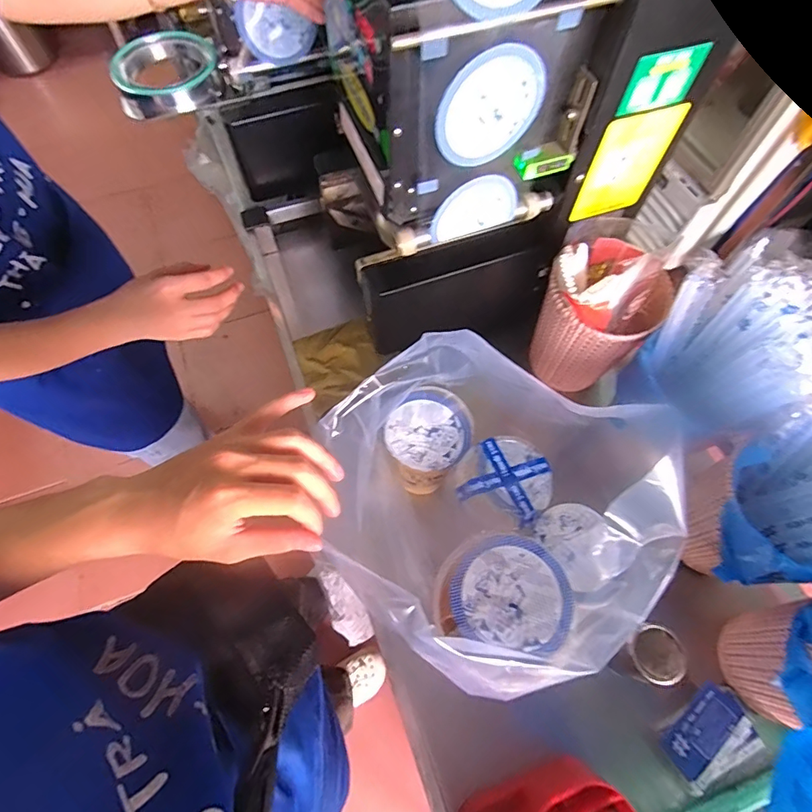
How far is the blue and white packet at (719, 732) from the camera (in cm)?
49.4
